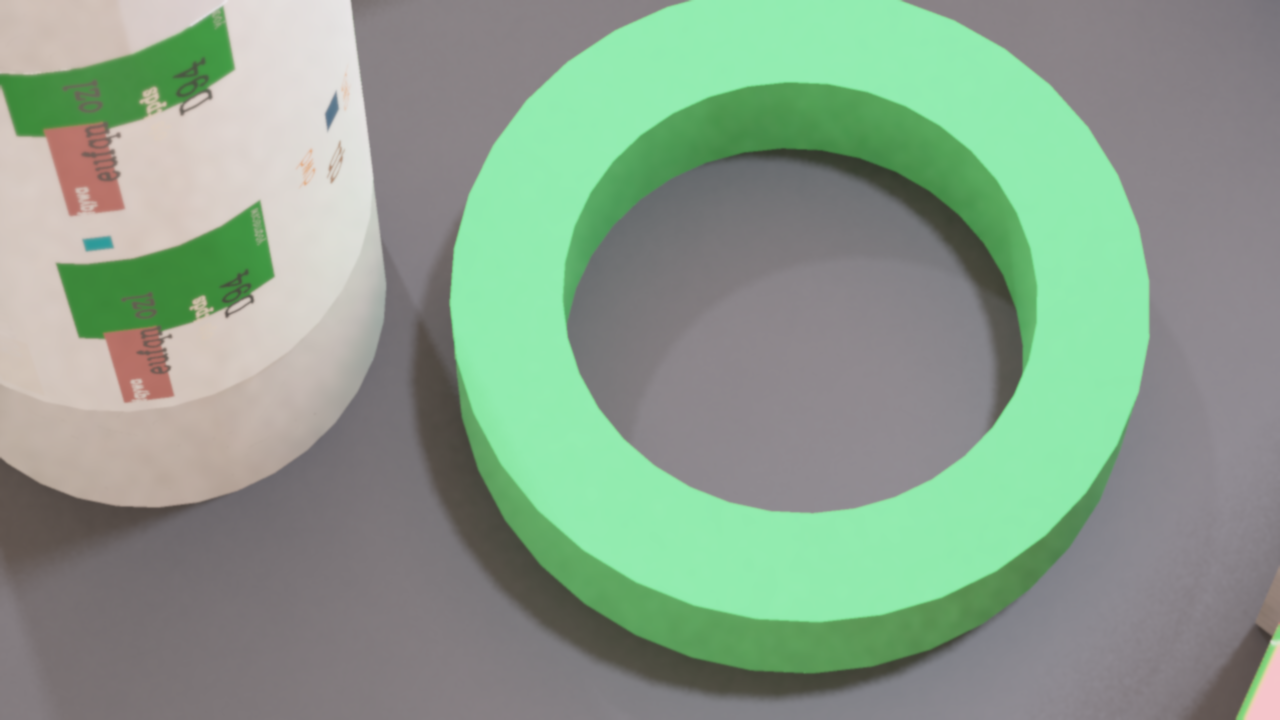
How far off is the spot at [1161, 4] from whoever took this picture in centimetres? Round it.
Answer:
Estimated at 68 centimetres.
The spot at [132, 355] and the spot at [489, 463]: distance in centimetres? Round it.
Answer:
About 7 centimetres, straight-line.
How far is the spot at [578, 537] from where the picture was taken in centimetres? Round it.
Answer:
It's 61 centimetres away.
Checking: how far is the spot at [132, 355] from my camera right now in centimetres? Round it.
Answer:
I'd estimate 58 centimetres.
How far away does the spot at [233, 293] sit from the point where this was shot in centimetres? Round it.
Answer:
The depth is 58 centimetres.
